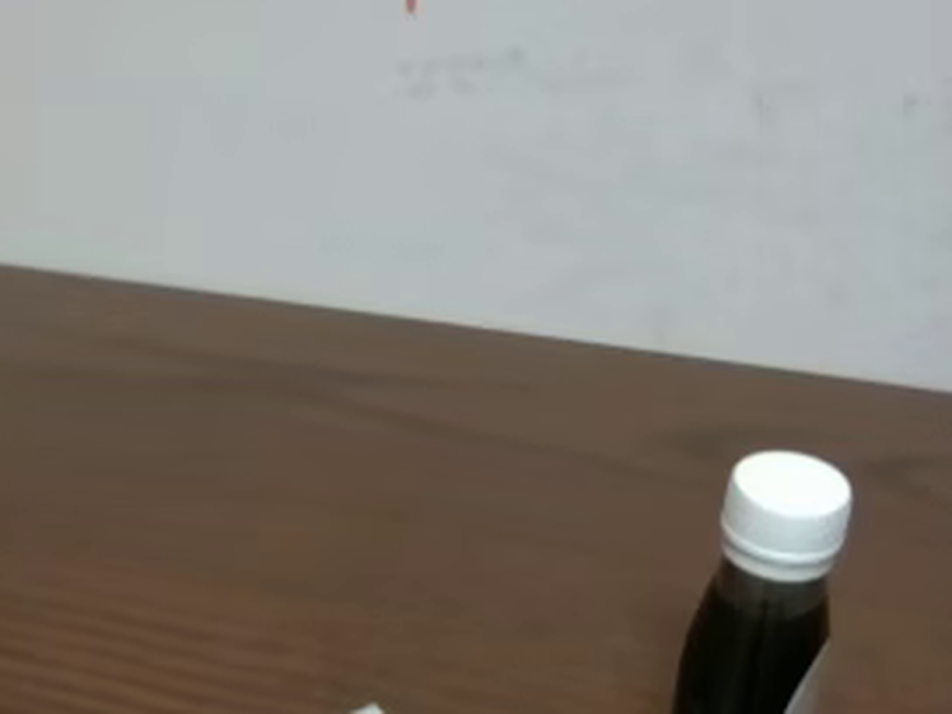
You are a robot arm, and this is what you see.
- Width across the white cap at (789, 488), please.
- About 2.9 cm
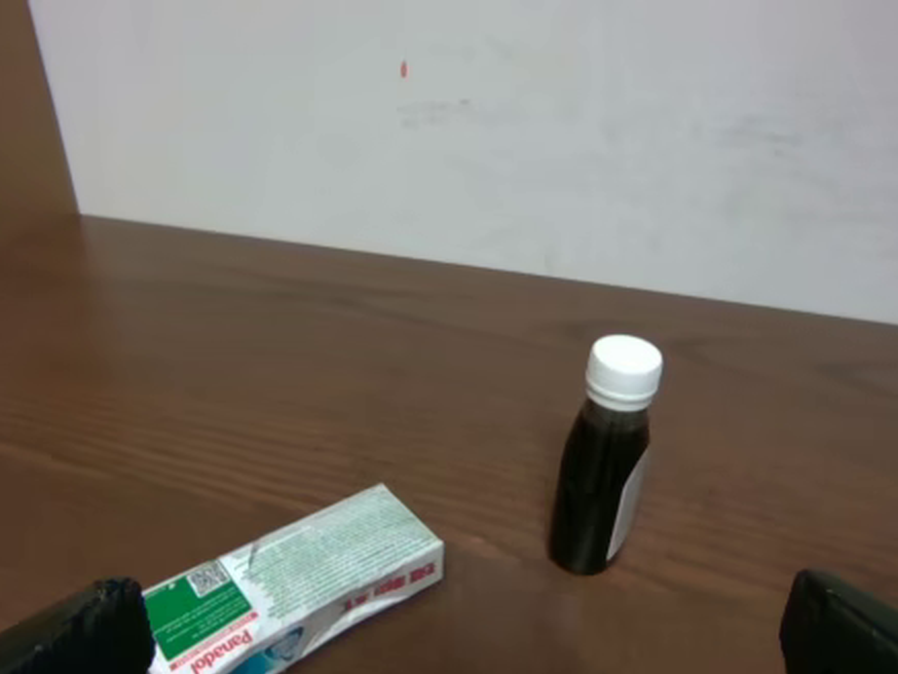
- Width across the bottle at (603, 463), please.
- About 3.4 cm
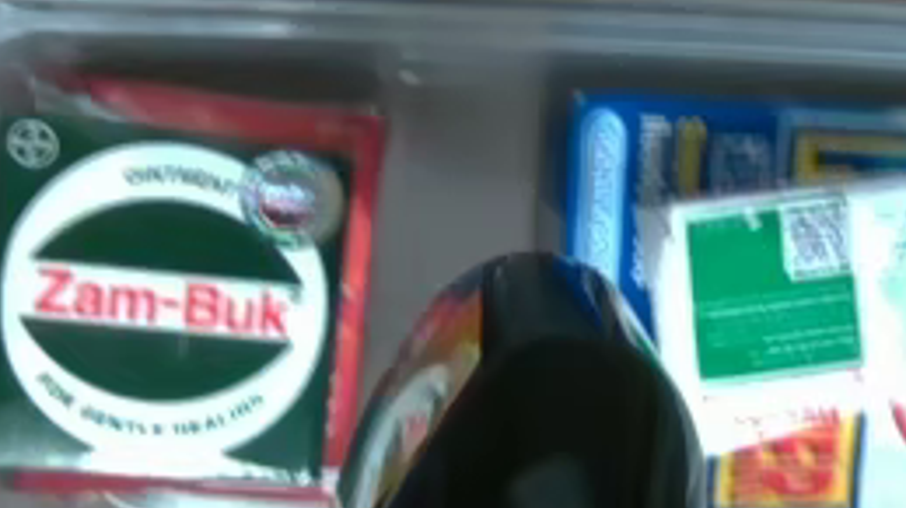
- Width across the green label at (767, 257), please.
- About 3.3 cm
